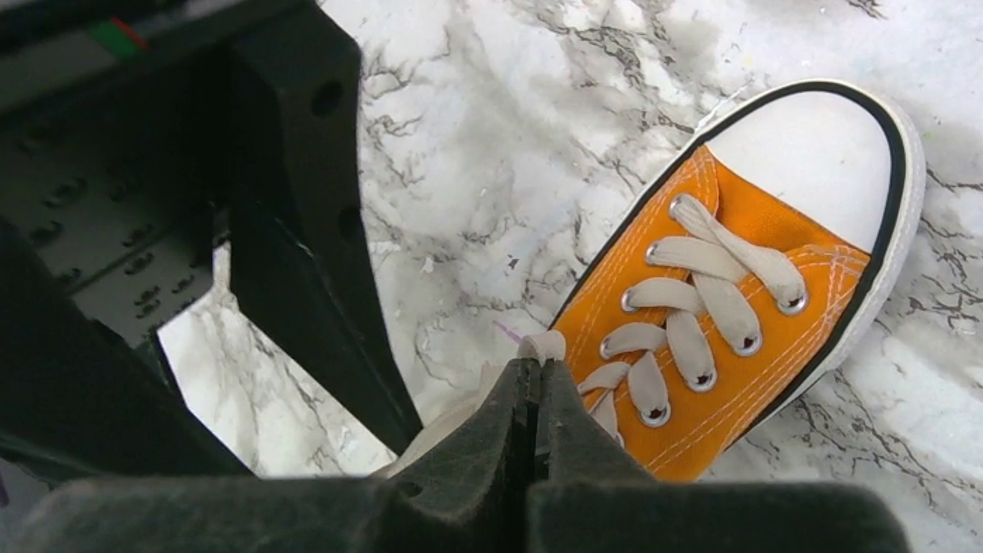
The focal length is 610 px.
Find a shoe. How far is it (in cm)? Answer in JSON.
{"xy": [729, 297], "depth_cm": 17.6}
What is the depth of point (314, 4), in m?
0.108
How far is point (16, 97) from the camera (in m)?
0.078
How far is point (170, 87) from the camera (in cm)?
9.5
